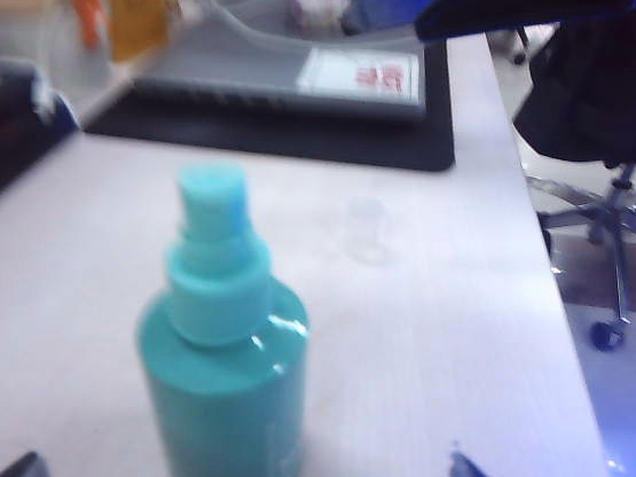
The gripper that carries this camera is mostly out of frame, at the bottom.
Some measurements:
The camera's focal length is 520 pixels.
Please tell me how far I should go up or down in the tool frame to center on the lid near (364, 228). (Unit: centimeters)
down 4.5 centimeters
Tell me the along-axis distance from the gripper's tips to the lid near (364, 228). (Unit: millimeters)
~198 millimeters
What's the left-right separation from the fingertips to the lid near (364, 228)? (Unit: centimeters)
right 4.7 centimeters
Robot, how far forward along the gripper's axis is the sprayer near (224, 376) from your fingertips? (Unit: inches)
~1.2 inches
